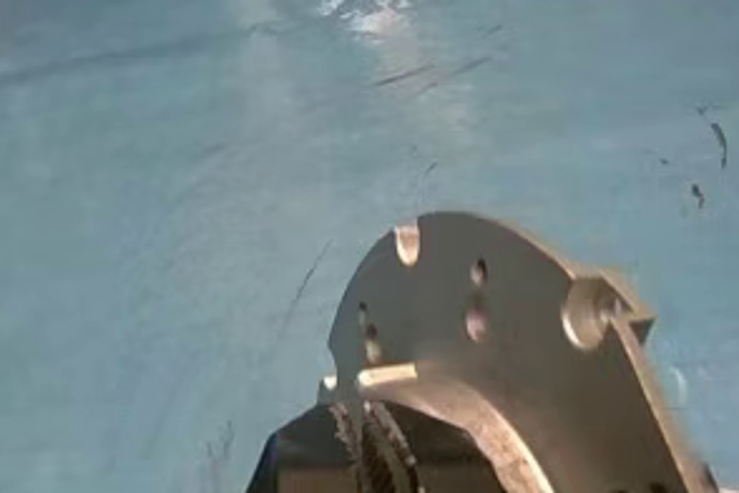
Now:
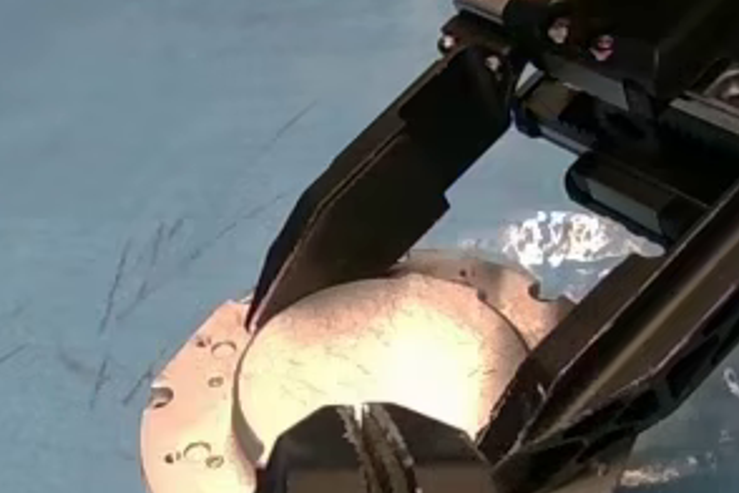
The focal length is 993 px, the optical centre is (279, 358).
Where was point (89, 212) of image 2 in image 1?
[94, 438]
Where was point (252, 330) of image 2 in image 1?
out of view
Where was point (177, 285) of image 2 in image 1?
out of view
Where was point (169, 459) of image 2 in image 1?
out of view
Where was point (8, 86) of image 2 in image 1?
out of view
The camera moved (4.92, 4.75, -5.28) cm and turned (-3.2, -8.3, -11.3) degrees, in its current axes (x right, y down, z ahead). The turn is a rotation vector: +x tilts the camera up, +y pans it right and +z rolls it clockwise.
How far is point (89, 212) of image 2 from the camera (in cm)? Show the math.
In image 1: (94, 438)
Lens distortion: small
Corrected for the turn = (94, 438) rotated by (3.2, 8.3, 11.3) degrees = (233, 359)
Shift in y = 359 − 212 = 147 px
Pixels from centre = 359 − 358 = 1 px
Depth = (focal length × move down − pixels from centre × move ahead) / shift = (993 × 4.75 − 1 × (-5.28)) / 147 = (4716.75 − (-5.28)) / 147 = 4722.03 / 147 = 32.1 cm
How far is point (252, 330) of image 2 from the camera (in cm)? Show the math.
In image 1: out of view, so can't triangulate
Depth by eye ≈ 20.2 cm
